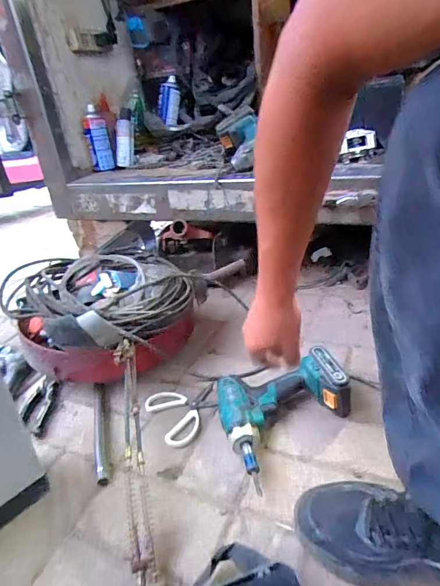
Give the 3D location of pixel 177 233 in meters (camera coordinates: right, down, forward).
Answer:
(-0.111, -0.154, 0.987)

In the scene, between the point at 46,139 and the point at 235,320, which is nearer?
the point at 235,320

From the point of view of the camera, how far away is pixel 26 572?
465mm

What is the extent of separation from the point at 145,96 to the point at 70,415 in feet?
3.416

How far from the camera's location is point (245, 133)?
102.5 cm

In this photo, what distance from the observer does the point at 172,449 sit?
59.6 cm

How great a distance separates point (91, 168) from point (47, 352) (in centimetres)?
65.6

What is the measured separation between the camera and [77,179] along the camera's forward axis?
1.096 meters

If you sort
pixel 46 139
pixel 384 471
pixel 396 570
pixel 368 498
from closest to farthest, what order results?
pixel 396 570
pixel 368 498
pixel 384 471
pixel 46 139

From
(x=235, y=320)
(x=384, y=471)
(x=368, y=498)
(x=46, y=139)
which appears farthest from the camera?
(x=46, y=139)

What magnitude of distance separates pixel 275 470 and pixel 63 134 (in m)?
1.021

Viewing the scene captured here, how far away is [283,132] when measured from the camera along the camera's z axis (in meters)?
0.323

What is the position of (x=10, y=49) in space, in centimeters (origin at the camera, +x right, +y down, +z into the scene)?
(-52.3, -60.9, 95.6)

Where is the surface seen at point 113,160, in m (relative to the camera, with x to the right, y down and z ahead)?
(-0.314, -0.393, 1.131)

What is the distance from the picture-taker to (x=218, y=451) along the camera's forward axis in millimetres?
588

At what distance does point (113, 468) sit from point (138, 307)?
280 mm

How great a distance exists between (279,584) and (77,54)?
1233mm

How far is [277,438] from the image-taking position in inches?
23.33

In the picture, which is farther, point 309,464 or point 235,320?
point 235,320

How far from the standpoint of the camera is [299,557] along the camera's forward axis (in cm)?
44.4

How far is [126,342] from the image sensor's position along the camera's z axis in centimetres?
66.3

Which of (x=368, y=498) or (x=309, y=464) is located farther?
(x=309, y=464)

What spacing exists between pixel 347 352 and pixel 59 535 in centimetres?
57.7
